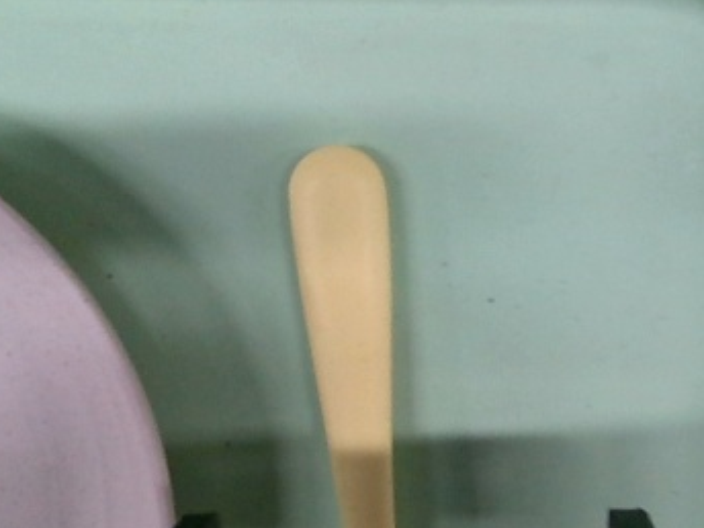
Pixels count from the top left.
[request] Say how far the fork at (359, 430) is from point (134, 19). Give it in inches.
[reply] Just about 4.3 in.
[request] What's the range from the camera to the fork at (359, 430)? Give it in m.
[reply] I'd estimate 0.192 m.
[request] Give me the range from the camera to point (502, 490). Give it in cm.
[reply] About 19.3 cm.
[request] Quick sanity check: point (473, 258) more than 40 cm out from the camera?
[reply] no
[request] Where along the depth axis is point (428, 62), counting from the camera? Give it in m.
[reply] About 0.180 m from the camera.
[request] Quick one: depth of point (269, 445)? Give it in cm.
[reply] Its depth is about 20.1 cm.
